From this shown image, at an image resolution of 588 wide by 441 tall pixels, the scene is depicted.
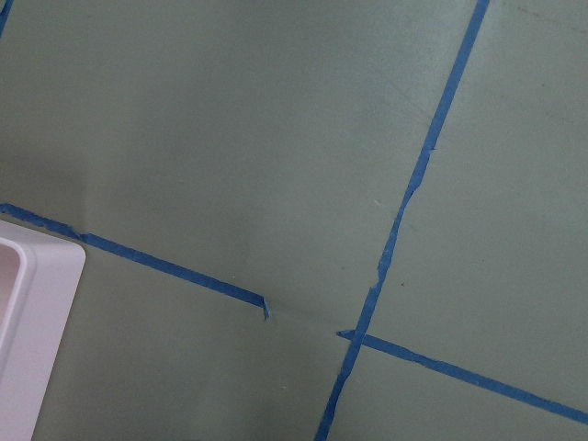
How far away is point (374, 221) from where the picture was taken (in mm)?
377

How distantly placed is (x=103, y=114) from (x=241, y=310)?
0.214 m

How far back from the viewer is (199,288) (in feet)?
1.239

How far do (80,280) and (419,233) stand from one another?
0.304 meters

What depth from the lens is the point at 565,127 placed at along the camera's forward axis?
0.376 m

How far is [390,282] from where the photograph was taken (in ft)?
1.235

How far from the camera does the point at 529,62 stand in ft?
1.236

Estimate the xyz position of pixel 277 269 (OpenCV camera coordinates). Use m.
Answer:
(-0.016, 0.045, 0.377)

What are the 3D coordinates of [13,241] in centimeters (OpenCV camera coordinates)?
(-18.4, 1.4, 27.7)

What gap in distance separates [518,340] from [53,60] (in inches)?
19.05

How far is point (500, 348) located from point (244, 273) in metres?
0.236

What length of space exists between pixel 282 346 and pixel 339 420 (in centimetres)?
8.2

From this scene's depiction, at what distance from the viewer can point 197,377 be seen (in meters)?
0.377

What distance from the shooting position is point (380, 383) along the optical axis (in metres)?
0.376

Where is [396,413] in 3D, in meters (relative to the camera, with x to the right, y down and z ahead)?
(0.089, 0.172, 0.375)

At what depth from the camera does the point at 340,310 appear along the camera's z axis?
1.235 feet

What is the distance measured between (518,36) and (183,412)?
448mm

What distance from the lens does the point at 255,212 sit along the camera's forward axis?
14.88 inches
